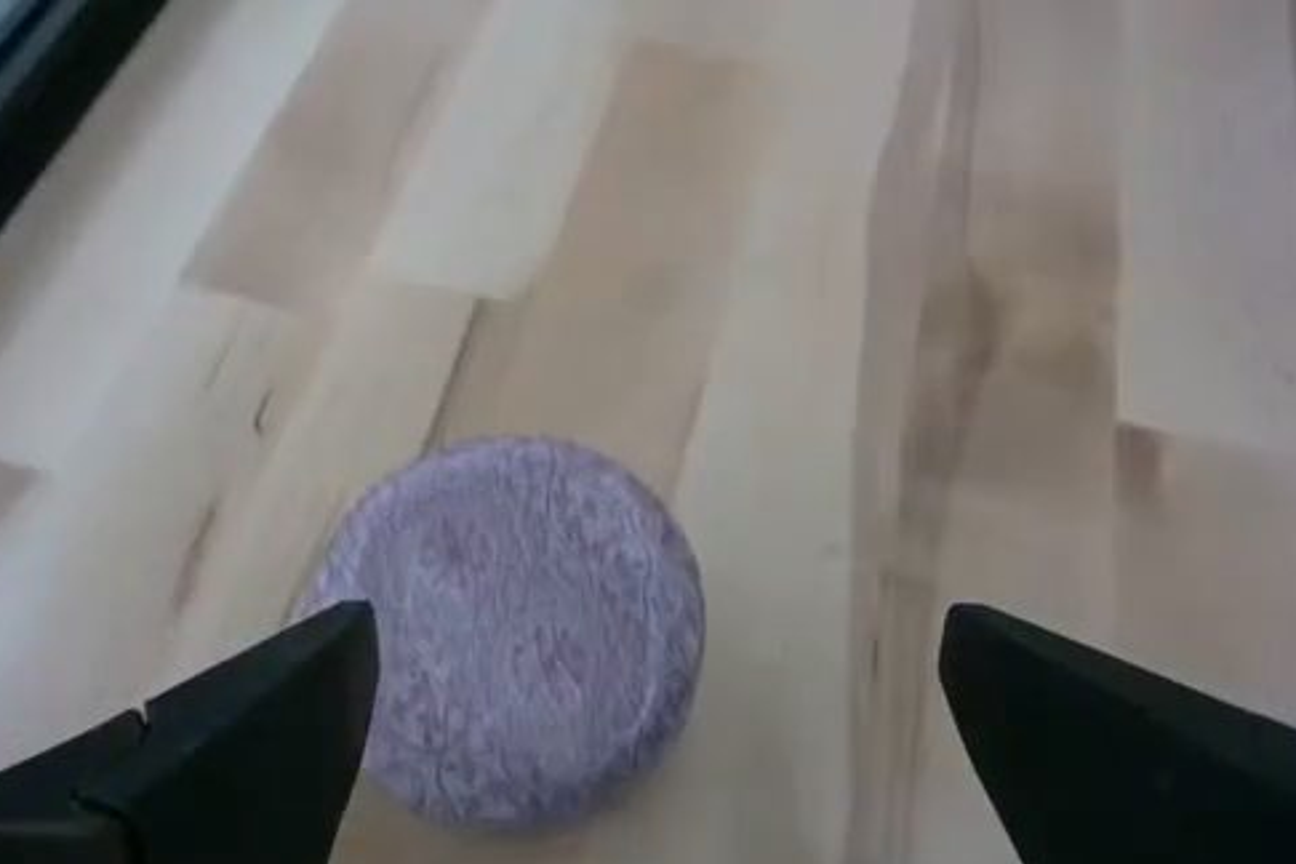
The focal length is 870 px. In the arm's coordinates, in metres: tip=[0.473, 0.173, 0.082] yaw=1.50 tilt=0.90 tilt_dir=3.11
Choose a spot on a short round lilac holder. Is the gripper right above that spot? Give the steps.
Short round lilac holder: pixel (510, 633)
Going straight down, the gripper lands at: (663, 679)
Error right in the image ≈ -0.022 m
Error up in the image ≈ 0.006 m
Image right, in the arm's axes = (cos(yaw), sin(yaw)) = (cos(1.50), sin(1.50)) = (0.071, 0.997)
Image up, in the arm's axes = (-sin(yaw), cos(yaw)) = (-0.997, 0.071)
Move = error right × image right + error up × image up = -0.022 × (0.071, 0.997) + 0.006 × (-0.997, 0.071) = (-0.008, -0.022) m
Goal = tip + move = (0.473, 0.173) + (-0.008, -0.022) = (0.465, 0.151) m
Length of the move = √((-0.008)² + (-0.022)²) = 0.023 m
Lined up (within 0.02 m)? 0.023 ≥ 0.02, so no
